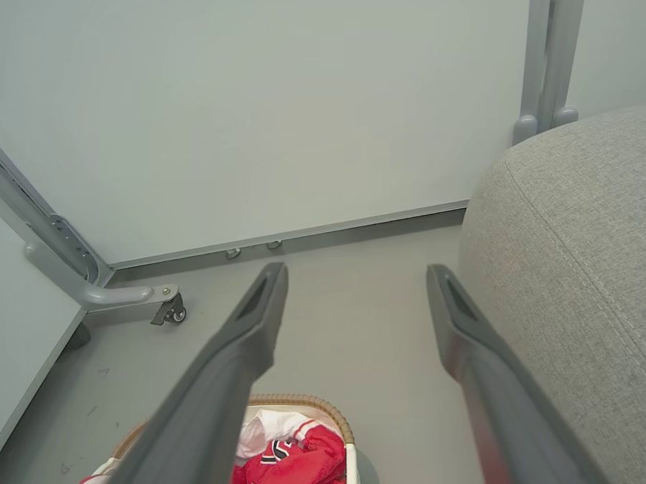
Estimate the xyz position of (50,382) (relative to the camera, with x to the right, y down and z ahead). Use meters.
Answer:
(-0.566, 0.293, 0.736)

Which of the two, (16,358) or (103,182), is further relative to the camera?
(103,182)

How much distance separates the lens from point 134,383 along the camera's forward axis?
0.673m

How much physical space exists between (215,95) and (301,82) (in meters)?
0.146

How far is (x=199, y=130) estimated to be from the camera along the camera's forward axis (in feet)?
2.068

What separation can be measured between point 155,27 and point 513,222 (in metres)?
0.564

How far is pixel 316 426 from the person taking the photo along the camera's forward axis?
0.388 meters

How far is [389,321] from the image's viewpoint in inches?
24.47

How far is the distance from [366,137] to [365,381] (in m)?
0.416

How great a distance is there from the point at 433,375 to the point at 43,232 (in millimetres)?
789

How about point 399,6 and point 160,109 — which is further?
point 160,109

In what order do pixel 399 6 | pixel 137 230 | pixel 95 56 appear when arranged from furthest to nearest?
pixel 137 230 → pixel 95 56 → pixel 399 6

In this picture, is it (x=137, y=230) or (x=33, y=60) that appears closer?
(x=33, y=60)

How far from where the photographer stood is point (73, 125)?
0.632 meters

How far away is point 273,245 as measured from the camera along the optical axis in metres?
0.879

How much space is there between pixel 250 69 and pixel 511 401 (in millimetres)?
604

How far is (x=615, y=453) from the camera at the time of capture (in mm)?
175

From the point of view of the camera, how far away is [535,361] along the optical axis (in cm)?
24.7

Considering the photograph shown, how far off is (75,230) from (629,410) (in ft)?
3.110

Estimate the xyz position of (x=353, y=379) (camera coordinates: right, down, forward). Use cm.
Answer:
(5.0, 22.1, 55.9)

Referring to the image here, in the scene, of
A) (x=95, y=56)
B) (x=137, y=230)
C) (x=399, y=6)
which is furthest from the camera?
(x=137, y=230)

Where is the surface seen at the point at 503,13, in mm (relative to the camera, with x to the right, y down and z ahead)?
(266, -337, 492)

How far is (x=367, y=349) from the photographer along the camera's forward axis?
59.2 centimetres
